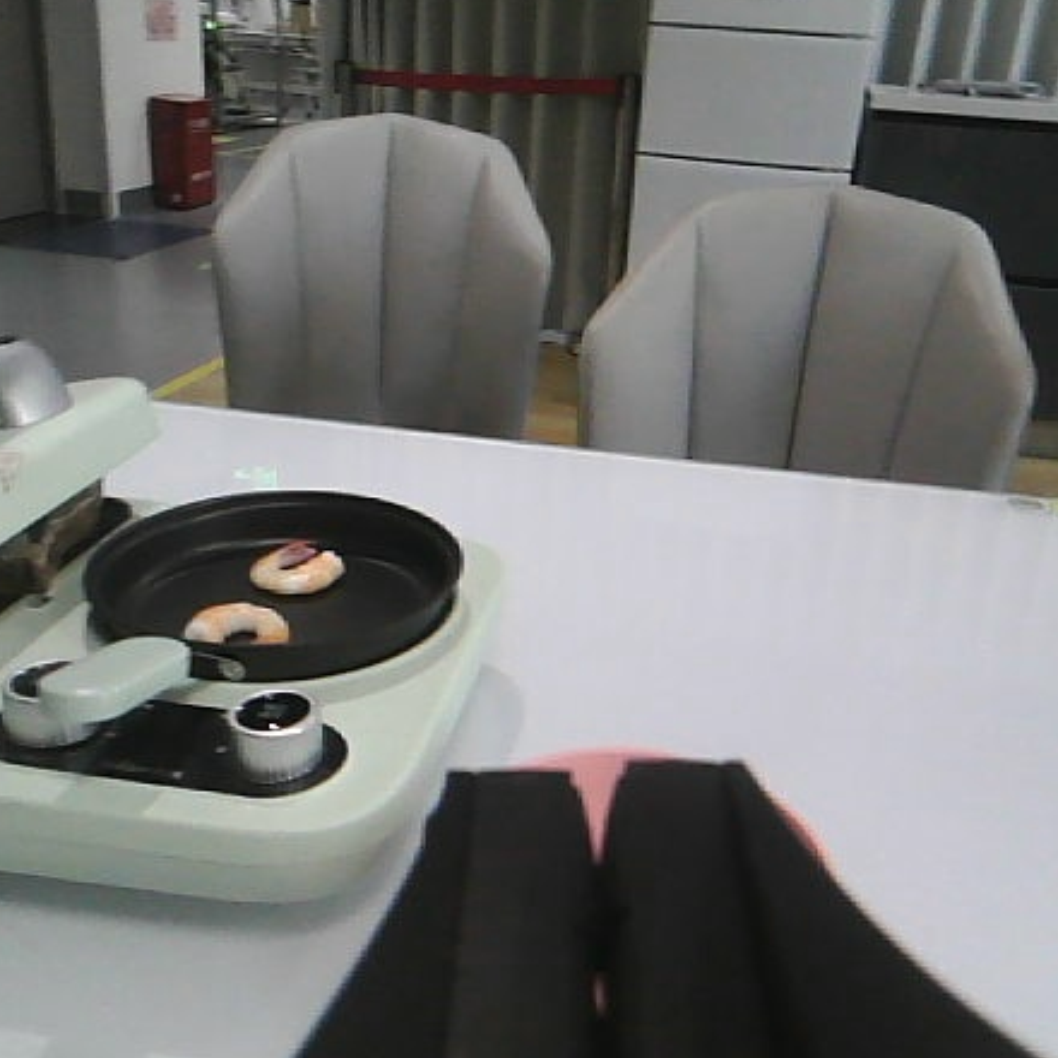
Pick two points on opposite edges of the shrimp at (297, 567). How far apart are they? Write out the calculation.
Physical span ≈ 4.3 cm
Endpoints: (253, 567), (345, 567)
Span in the image = 345 - 253 = 92 px
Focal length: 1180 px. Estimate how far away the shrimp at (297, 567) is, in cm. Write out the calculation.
Depth = focal length · physical span / span in the image = 1180 · 4.3 / 92 = 55.2 cm
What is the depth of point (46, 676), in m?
0.393
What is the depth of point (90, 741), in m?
0.427
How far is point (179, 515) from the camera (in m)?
0.576
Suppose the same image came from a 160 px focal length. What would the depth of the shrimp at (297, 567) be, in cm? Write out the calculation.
Depth = focal length · physical span / span in the image = 160 · 4.3 / 92 = 7.5 cm
